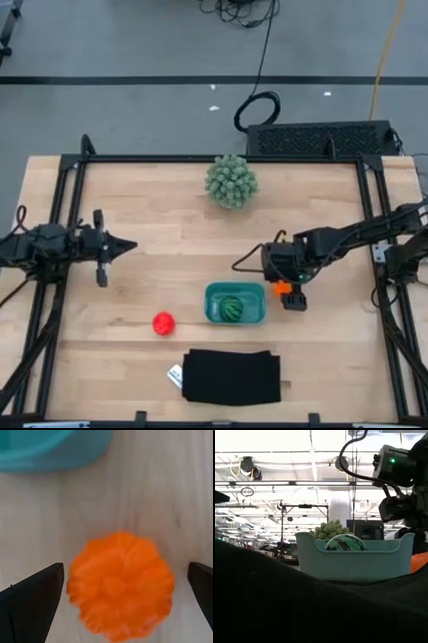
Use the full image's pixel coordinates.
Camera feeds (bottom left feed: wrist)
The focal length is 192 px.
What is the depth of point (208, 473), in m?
0.097
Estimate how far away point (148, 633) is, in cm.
8.5
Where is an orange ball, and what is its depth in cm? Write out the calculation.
Location: (121, 585)
Opposite edges: (79, 609), (168, 563)
Apparent span = sqrt((168 - 79)^2 + (609 - 563)^2) = 100 px
Actual span ≈ 4.5 cm
Distance from the camera = focal length * actual span / apparent span = 192 * 4.5 / 100 = 8.6 cm
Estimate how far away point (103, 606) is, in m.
0.083
